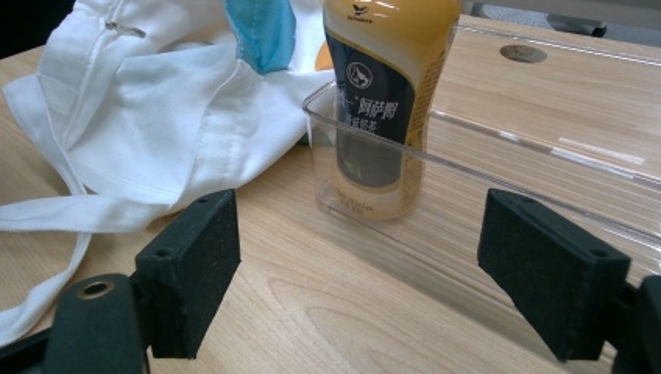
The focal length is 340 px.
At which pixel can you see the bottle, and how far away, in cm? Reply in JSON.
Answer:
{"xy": [385, 100], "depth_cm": 16.2}

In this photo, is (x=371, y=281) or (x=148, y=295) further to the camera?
(x=371, y=281)

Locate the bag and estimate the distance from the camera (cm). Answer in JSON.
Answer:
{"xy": [148, 133], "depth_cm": 27.2}

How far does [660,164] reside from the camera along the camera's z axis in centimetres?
25.1

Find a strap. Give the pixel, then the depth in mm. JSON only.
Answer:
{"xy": [61, 214], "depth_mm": 198}

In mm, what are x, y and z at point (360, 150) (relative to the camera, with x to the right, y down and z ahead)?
(16, -19, 180)

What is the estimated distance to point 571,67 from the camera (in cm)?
36.0

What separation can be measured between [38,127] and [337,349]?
249 mm

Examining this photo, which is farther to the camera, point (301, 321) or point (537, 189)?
point (537, 189)

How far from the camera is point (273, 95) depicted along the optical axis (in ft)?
0.768

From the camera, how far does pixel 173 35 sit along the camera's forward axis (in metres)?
0.355

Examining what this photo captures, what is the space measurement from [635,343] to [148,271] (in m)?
0.090

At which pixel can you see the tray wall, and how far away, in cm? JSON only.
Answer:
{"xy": [498, 153], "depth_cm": 26.8}

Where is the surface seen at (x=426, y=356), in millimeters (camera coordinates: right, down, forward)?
(47, 83, 165)

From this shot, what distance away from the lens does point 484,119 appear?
30.1 cm

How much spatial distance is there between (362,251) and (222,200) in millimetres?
135

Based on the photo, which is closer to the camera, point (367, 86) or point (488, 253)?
point (488, 253)

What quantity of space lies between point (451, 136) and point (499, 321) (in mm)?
159

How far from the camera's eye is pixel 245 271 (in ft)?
0.662

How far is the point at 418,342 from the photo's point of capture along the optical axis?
17.0 cm

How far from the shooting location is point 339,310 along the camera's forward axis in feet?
0.601
